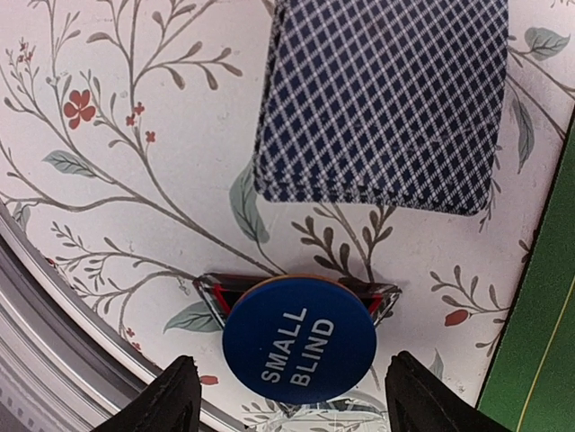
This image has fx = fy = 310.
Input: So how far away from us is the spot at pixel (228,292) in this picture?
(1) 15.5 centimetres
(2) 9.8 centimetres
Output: (2)
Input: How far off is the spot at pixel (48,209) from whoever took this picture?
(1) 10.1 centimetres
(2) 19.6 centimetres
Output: (1)
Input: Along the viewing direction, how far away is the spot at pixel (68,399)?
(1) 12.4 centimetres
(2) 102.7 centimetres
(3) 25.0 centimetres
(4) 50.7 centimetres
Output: (1)
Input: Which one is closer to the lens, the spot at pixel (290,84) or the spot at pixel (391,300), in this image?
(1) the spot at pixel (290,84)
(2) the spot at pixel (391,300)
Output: (1)
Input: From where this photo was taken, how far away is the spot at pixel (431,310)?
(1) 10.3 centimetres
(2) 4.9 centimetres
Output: (1)
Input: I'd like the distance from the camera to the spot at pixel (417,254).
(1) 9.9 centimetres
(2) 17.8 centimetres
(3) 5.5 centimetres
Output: (1)
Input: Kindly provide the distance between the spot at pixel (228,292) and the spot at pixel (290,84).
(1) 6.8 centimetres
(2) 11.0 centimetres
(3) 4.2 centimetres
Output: (1)
